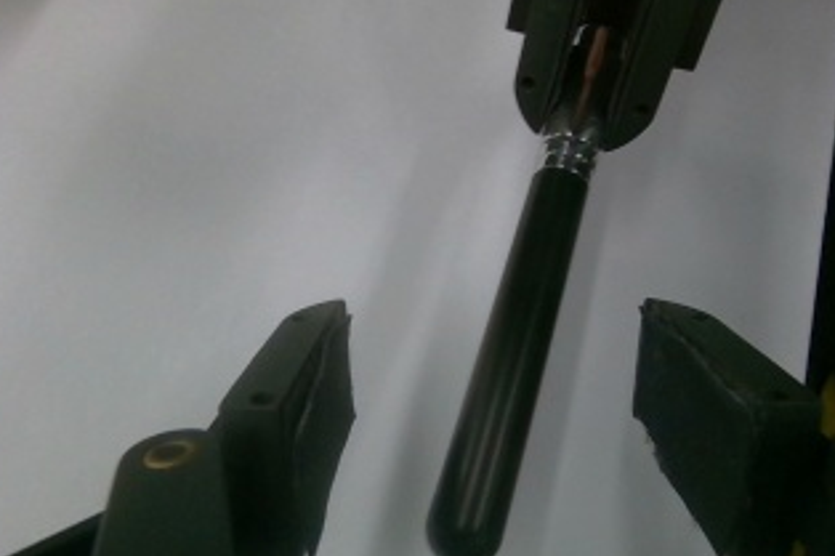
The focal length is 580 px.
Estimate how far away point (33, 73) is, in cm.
18.7
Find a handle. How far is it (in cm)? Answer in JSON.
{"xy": [487, 445], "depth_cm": 9.1}
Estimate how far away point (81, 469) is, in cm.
15.0
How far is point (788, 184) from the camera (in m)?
0.18
